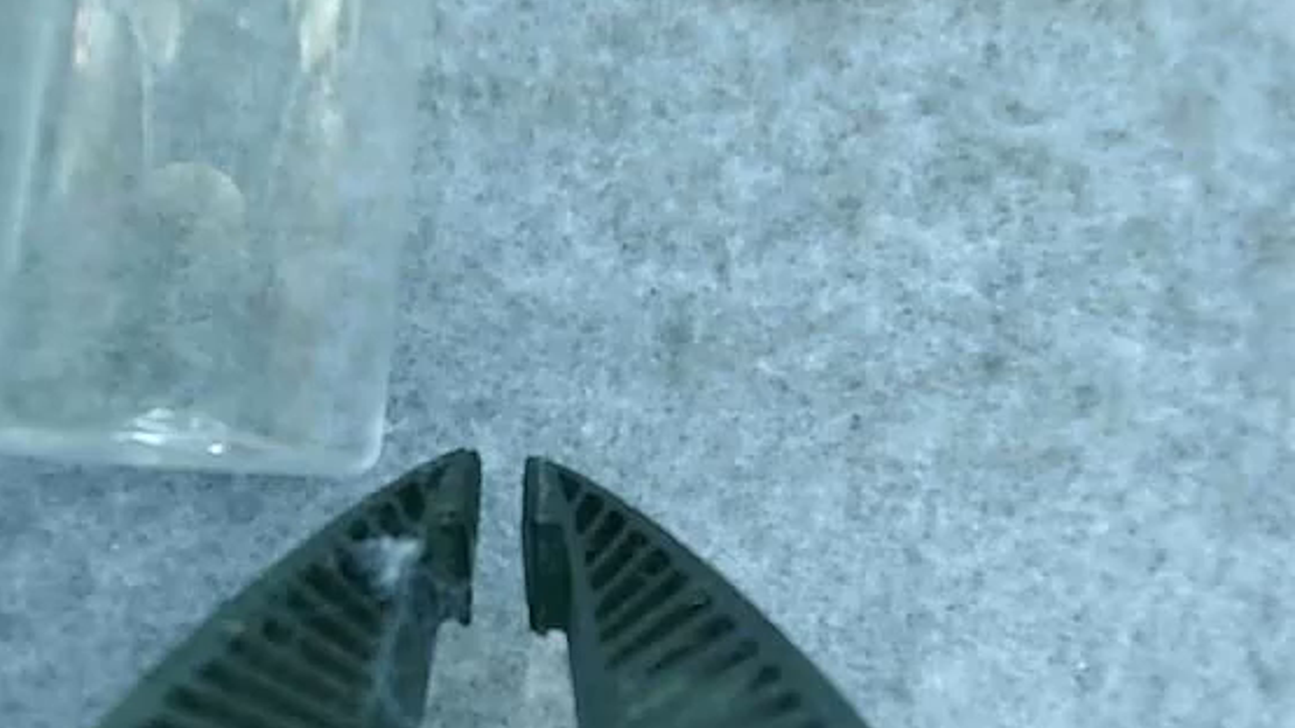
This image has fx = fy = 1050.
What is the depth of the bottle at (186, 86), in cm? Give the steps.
Actual size ~ 4.8 cm
Edge pixels: (31, 69), (411, 112)
Apparent size = sqrt((411 - 31)**2 + (112 - 69)**2) = 382 px
Depth = focal length * actual size / apparent size = 1050 * 4.8 / 382 = 13.2 cm
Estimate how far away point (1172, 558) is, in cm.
14.0
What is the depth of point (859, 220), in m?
0.14
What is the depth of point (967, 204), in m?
0.14
